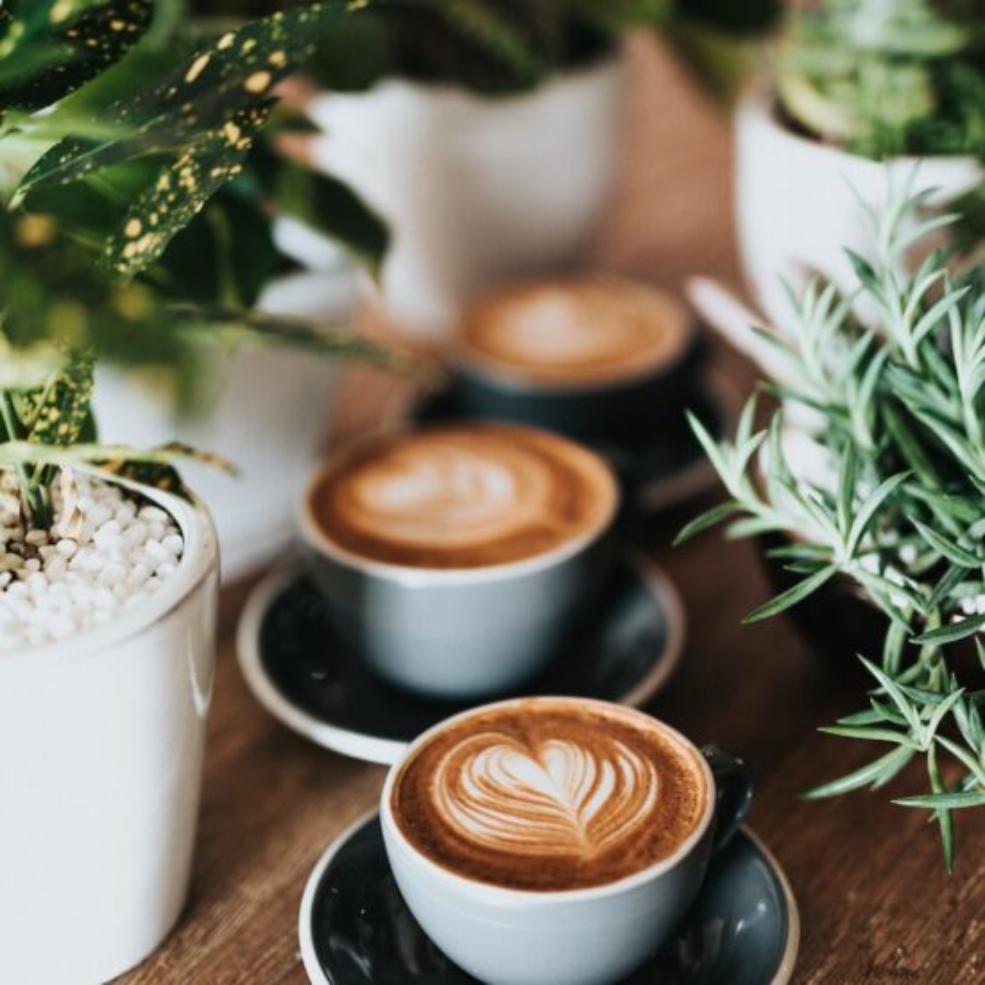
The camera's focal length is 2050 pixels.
Along the viewing direction, how far away is the espresso drink @ (548, 796)? Give it in cm. Return JSON. -> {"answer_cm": 57.5}
Set the gripper width for the coffee cup @ (457, 552): how wide is it? Give it in cm. Return JSON. -> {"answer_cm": 10.1}
Compare the ceramic saucer @ (394, 715) with the espresso drink @ (548, 796) and say which is bigger. Return JSON. -> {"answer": "ceramic saucer"}
